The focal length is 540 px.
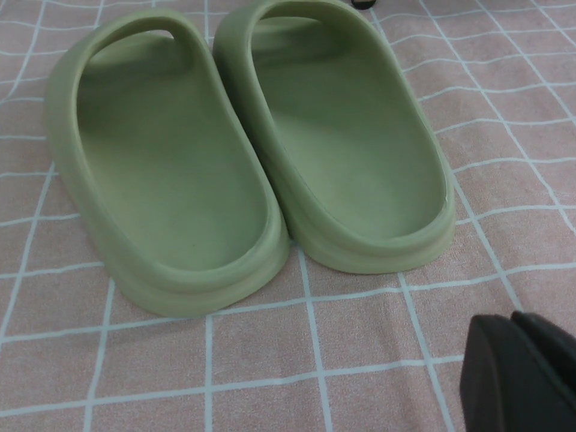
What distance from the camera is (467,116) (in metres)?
0.354

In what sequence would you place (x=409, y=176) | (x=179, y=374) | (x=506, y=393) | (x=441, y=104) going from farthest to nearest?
(x=441, y=104)
(x=409, y=176)
(x=179, y=374)
(x=506, y=393)

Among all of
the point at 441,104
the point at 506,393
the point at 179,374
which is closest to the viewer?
the point at 506,393

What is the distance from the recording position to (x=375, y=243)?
24.7 centimetres

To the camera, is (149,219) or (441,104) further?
(441,104)

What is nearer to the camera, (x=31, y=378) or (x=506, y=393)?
(x=506, y=393)

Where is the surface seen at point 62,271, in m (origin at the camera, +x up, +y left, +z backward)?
(-0.028, 0.115, -0.279)

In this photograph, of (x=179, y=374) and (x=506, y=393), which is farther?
(x=179, y=374)

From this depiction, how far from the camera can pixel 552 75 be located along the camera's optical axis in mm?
388

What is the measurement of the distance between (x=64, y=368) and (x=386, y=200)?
0.172 m

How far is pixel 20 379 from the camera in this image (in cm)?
23.6

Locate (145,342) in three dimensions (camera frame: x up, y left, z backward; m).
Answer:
(-0.057, 0.064, -0.246)

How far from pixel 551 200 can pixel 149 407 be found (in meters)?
0.232

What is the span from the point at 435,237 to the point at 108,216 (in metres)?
0.154

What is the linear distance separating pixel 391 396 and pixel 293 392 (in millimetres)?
40

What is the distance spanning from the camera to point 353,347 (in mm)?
238

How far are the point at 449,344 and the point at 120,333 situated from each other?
14.8cm

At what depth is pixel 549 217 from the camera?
0.943ft

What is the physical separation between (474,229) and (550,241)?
1.47 inches

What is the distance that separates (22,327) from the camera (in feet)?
0.838

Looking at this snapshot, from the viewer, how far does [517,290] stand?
25.6 centimetres

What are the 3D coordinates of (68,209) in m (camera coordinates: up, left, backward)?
(0.004, 0.125, -0.311)

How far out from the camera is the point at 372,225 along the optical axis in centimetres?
26.6
